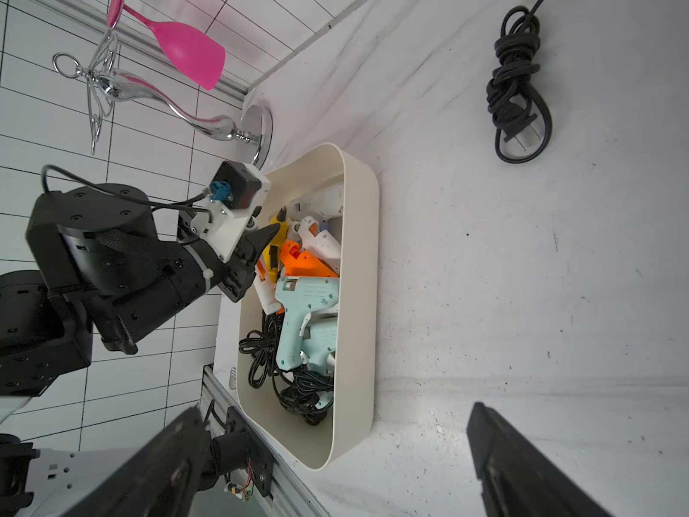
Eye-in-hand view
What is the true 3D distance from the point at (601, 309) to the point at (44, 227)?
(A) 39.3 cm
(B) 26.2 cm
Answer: (A)
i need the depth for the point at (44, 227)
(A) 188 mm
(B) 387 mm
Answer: (A)
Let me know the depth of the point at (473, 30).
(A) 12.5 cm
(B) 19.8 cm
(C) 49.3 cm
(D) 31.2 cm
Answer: (D)
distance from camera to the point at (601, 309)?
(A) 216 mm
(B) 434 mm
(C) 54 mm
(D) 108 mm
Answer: (A)
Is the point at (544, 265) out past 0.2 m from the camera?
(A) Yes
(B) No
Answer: (A)
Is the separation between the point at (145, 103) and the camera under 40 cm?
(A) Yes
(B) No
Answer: (B)
